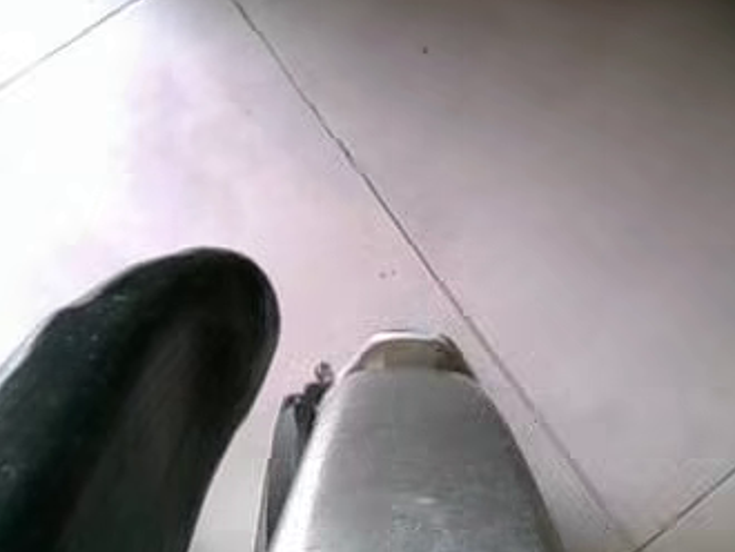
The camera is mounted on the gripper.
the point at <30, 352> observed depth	7.5 cm
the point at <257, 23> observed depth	69.0 cm
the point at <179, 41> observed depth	69.1 cm
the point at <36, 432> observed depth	6.7 cm
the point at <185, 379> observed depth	8.3 cm
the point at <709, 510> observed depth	70.1 cm
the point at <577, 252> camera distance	69.6 cm
